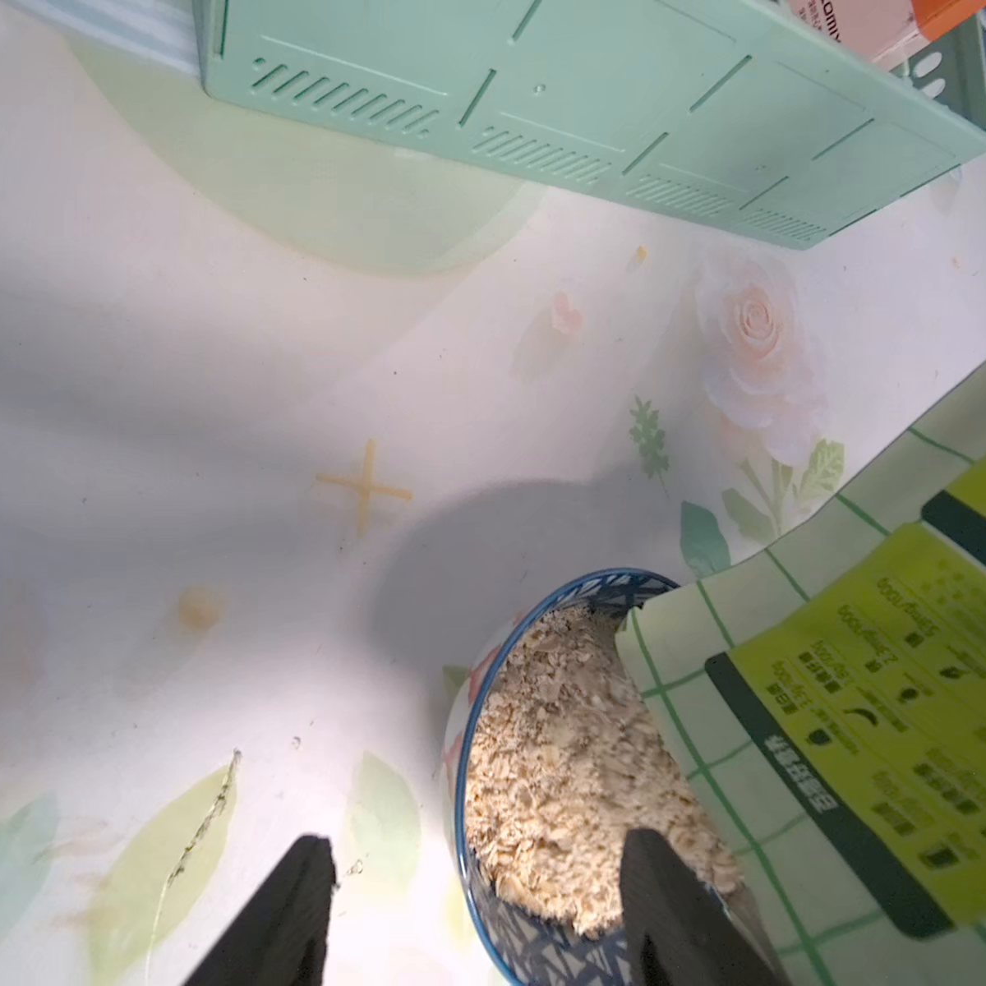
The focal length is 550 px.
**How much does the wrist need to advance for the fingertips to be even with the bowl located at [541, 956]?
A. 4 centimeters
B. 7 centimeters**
A. 4 centimeters

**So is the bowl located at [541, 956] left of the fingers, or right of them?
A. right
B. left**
A. right

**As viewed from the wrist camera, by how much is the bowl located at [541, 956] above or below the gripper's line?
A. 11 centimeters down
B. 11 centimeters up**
A. 11 centimeters down

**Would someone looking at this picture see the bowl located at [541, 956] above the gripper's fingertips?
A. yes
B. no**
B. no

